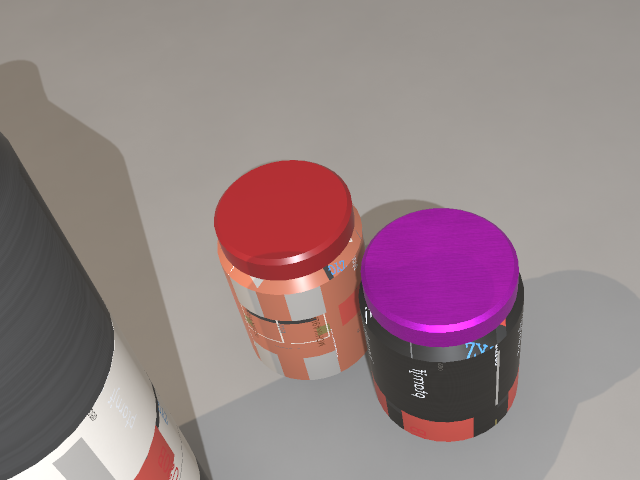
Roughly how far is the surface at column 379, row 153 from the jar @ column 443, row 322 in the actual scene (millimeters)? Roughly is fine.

Around 225 mm.

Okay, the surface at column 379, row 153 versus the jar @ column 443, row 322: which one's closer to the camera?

The jar @ column 443, row 322.

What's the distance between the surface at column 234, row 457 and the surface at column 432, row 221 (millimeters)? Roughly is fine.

Around 158 mm.

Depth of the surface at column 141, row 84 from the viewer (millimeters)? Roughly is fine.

Around 622 mm.

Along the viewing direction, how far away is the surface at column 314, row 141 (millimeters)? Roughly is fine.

Around 556 mm.

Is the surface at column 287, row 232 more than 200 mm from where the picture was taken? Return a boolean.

True

